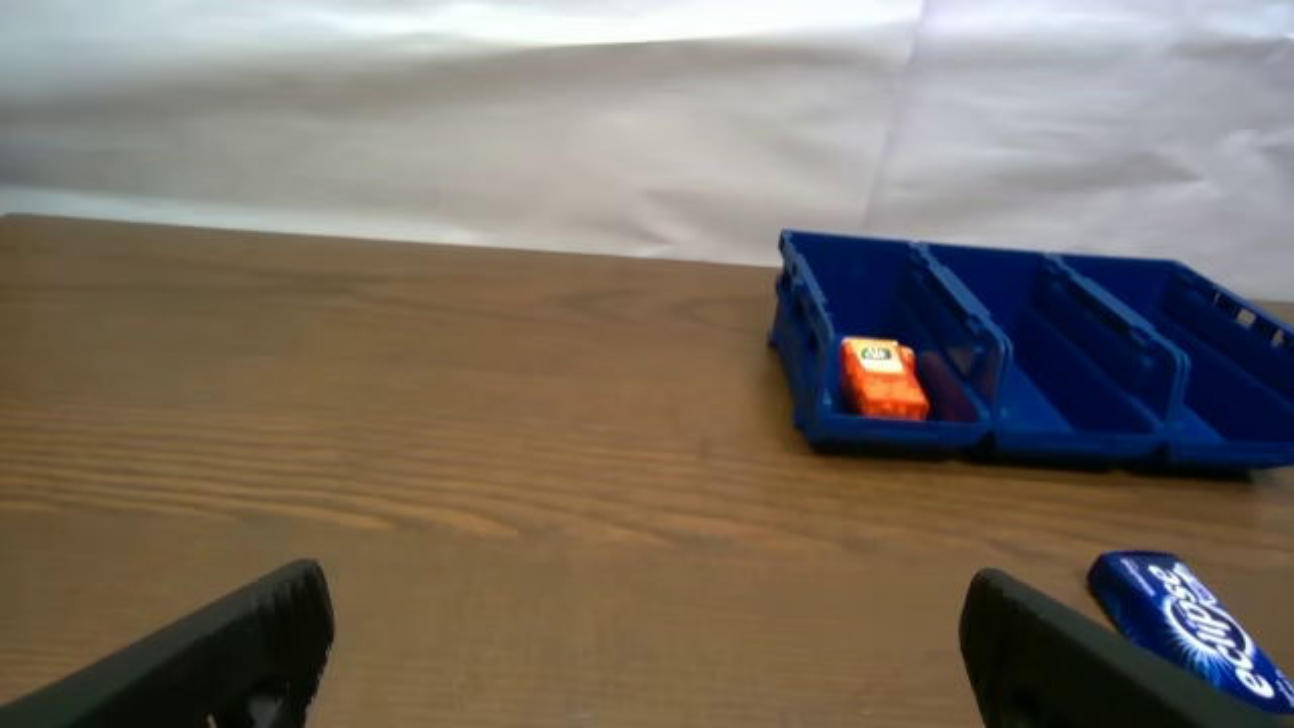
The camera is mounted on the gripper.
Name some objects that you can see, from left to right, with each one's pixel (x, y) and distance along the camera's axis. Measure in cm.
1. blue plastic bin: [829, 288], 48.9 cm
2. orange snack package: [878, 377], 38.1 cm
3. blue plastic bin: [1088, 379], 41.6 cm
4. blue snack package: [1155, 601], 28.1 cm
5. blue plastic bin: [1238, 407], 41.2 cm

